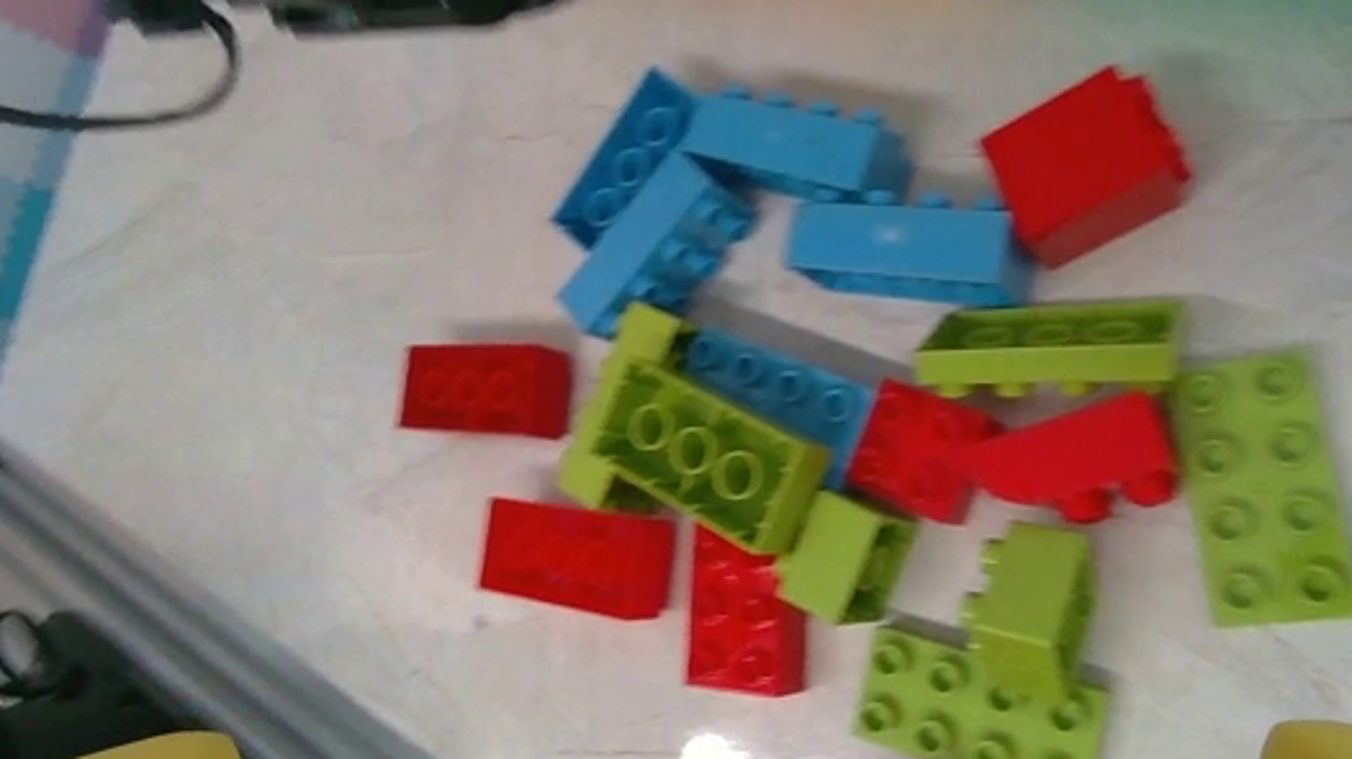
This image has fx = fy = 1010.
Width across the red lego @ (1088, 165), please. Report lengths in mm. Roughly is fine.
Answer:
Approx. 41 mm
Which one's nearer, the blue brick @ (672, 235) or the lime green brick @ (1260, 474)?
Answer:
The lime green brick
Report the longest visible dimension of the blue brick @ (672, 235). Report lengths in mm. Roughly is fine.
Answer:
Approx. 61 mm
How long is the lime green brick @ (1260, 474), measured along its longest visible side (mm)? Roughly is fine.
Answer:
Approx. 63 mm
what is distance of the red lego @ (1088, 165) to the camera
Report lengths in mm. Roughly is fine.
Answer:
Approx. 250 mm
